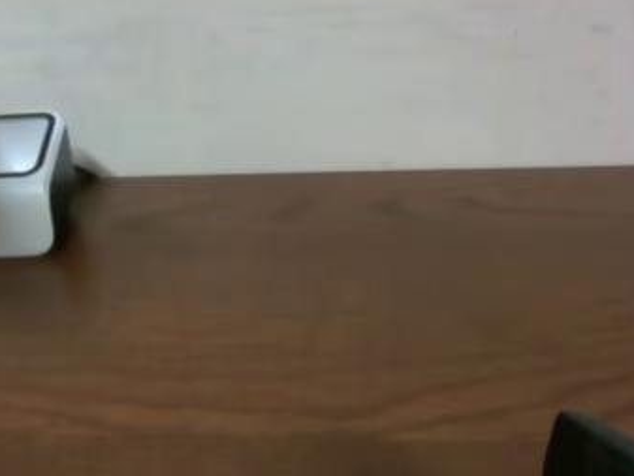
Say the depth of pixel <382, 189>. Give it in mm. 582
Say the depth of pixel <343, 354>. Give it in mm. 376
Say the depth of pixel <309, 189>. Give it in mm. 582
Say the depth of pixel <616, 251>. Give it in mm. 488
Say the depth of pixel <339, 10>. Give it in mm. 543
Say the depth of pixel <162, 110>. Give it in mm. 574
